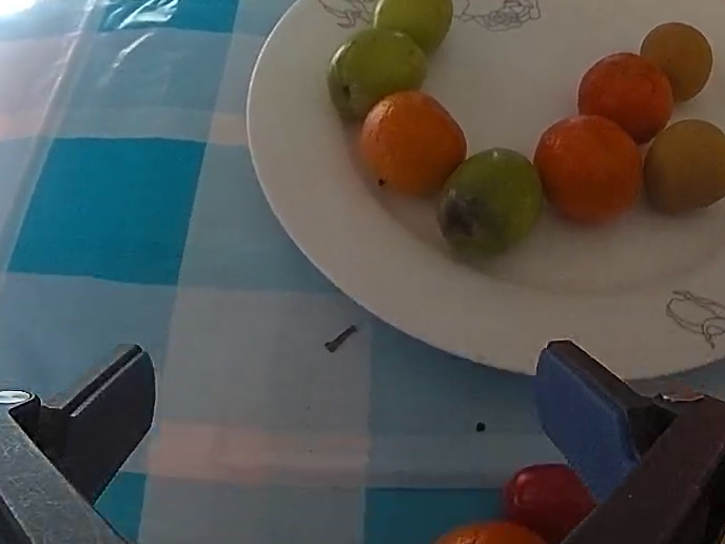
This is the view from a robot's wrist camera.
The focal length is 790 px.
Q1. If the camera pans steadily, which direction, left or right, keeps the green fruit located at (489, 202) in view the longest?
A1. Right

Q2. If I push the blue-and-white checked cloth located at (61, 197) from its left side, will it move toward the centre or away from the centre of the photo?
A2. Toward the centre

